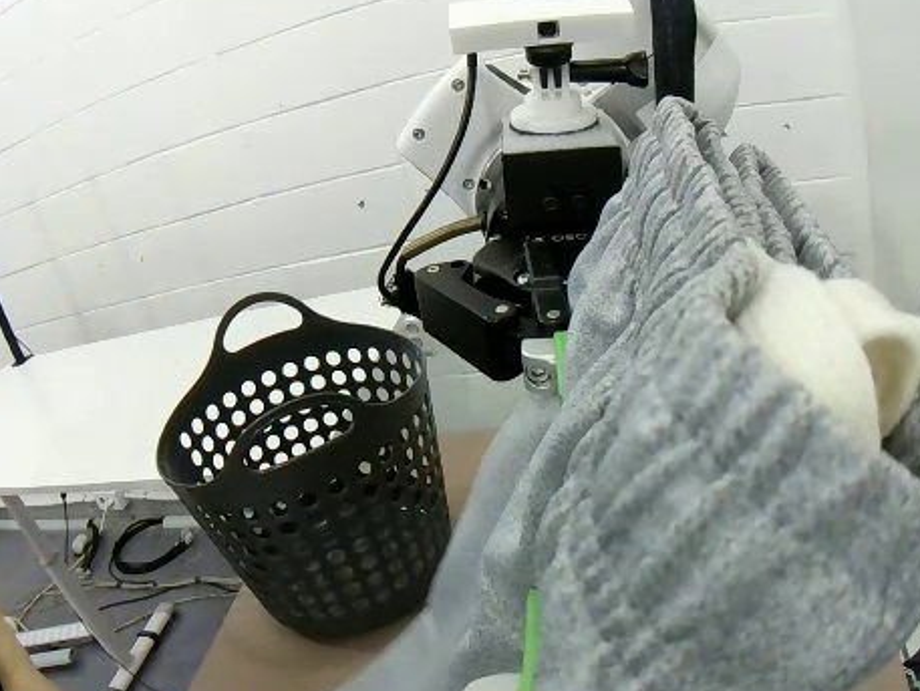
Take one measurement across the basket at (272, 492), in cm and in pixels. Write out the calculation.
Physical span ≈ 24.7 cm
Opposite edges: (260, 600), (367, 326)
Apparent span = √((367 - 260)² + (600 - 326)²) = 294 px
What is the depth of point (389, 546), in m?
0.56
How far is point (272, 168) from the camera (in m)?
1.73
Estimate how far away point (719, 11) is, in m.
1.42
